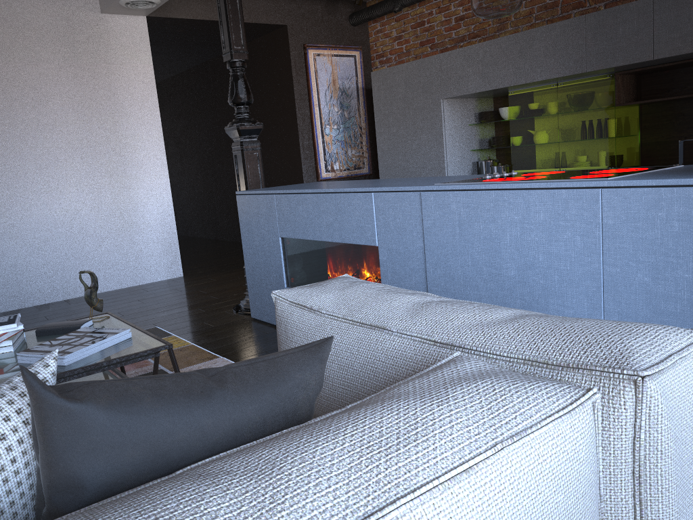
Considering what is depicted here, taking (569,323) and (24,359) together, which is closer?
(569,323)

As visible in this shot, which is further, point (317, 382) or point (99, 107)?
point (99, 107)

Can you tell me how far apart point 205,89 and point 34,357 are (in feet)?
22.1

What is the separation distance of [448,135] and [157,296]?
9.55 feet

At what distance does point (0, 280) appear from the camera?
4.92 meters

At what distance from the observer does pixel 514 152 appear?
523 cm

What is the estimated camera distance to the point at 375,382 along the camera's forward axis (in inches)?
47.3

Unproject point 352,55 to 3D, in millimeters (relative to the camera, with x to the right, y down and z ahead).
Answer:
(65, -2362, 6796)

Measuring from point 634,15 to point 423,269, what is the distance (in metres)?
2.62

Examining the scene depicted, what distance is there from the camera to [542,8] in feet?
17.0

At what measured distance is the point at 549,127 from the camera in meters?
4.91

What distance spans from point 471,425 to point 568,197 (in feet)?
4.58

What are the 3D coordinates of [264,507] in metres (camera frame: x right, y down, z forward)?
(-0.08, 0.24, 0.60)

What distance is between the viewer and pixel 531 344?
3.30 ft

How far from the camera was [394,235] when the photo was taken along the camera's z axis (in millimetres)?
2667

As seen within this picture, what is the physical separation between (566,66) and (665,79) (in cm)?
80

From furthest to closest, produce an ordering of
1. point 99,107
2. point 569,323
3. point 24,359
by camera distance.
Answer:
1. point 99,107
2. point 24,359
3. point 569,323

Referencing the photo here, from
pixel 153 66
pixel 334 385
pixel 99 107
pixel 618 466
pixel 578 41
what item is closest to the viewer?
pixel 618 466

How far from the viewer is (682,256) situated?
1691mm

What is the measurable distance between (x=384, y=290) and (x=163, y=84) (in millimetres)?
8768

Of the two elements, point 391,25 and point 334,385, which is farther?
point 391,25

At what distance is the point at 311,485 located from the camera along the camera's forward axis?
24.6 inches

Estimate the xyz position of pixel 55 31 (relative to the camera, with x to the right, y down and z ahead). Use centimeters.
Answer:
(-243, -194, 502)
